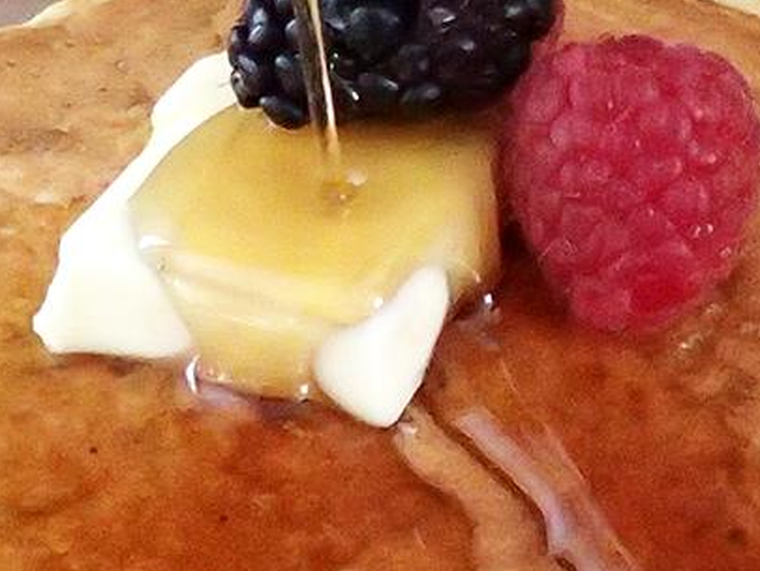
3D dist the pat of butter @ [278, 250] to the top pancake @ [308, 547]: 27 millimetres
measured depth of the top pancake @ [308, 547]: 288 millimetres
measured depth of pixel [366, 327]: 288 millimetres
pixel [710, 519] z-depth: 286 millimetres
